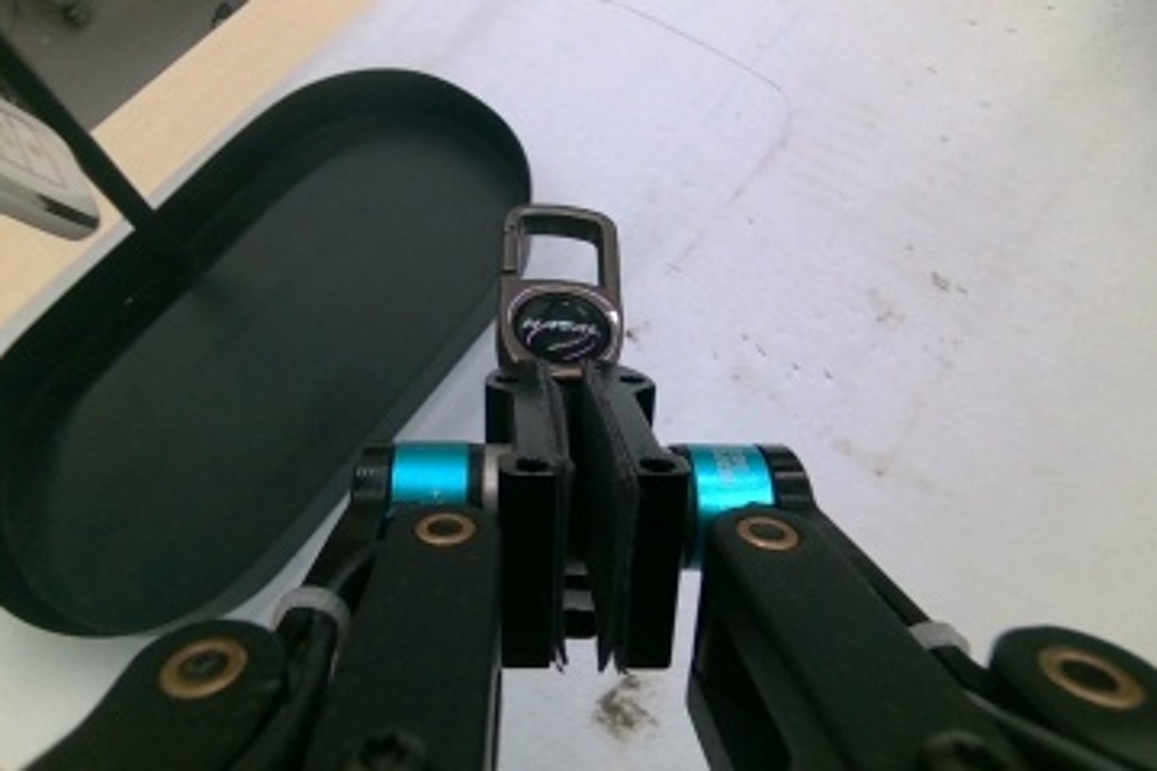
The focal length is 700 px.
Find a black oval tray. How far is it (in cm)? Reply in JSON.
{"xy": [56, 467], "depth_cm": 31.1}
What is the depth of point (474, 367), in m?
0.320
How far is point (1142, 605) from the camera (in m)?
0.267
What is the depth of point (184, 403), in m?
0.319
